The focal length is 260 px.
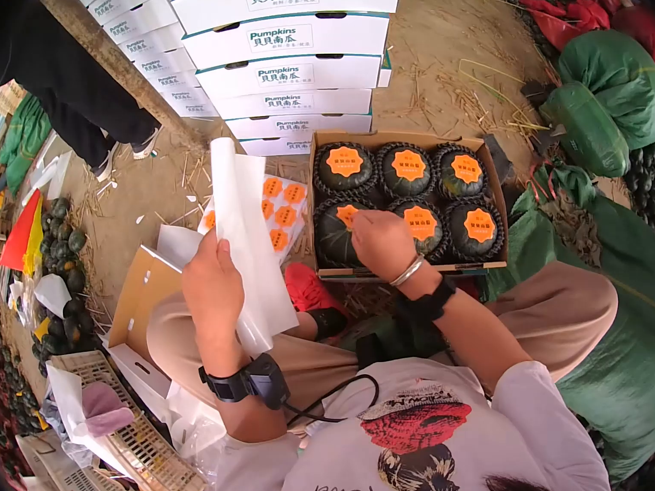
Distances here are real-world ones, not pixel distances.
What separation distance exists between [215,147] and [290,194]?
428mm

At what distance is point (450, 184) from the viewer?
17.65 inches

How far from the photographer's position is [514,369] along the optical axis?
0.23 meters

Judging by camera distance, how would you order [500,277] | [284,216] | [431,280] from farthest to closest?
[284,216] → [500,277] → [431,280]

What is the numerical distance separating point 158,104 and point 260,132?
28.3cm

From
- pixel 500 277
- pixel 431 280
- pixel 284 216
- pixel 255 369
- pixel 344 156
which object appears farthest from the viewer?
pixel 284 216

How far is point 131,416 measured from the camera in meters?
0.48

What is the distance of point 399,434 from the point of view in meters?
0.19

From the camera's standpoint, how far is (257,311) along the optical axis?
12.50 inches

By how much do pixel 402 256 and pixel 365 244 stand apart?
0.05m

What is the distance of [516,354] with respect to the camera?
0.834ft

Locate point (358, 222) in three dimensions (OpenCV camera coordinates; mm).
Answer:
(40, -31, 343)

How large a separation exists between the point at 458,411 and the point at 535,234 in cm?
65.3

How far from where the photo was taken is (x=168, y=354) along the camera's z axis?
293 mm

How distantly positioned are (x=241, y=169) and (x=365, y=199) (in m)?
0.22

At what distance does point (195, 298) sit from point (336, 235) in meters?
0.25

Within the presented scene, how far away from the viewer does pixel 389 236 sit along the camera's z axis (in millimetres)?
312

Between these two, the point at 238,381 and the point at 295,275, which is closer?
the point at 238,381

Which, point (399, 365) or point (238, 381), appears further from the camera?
point (399, 365)

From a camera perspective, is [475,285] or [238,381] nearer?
[238,381]

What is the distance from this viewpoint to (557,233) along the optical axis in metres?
0.64

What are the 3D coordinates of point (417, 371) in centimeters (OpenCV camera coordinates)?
(12.1, 17.0, 31.4)

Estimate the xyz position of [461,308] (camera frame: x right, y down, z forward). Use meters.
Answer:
(0.161, 0.075, 0.283)
